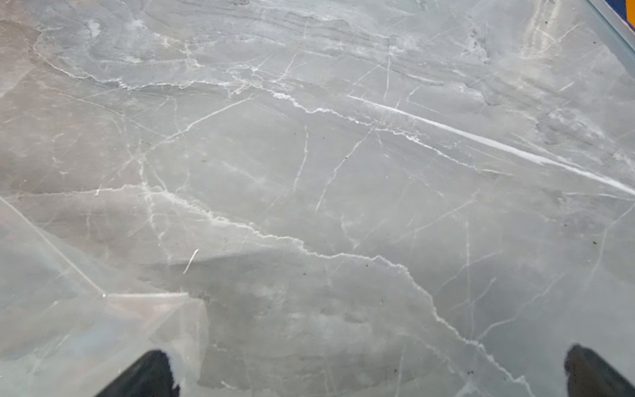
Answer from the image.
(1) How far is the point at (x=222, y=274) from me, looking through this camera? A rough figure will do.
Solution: 20 cm.
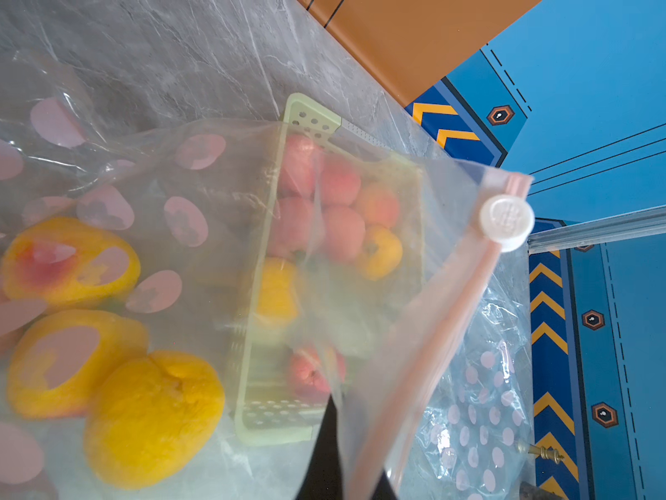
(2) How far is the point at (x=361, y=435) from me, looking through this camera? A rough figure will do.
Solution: 7 cm.
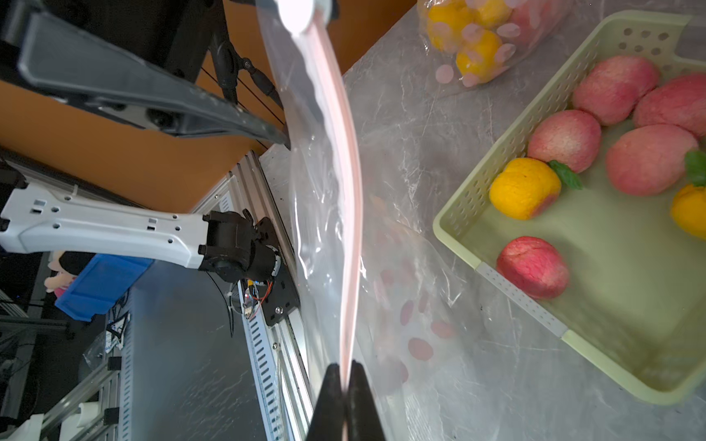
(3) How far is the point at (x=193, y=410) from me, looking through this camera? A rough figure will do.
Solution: 48 cm.
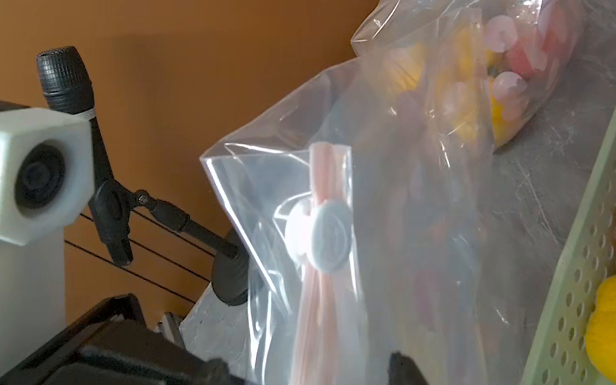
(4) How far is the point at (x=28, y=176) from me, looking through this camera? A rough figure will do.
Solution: 12 cm.
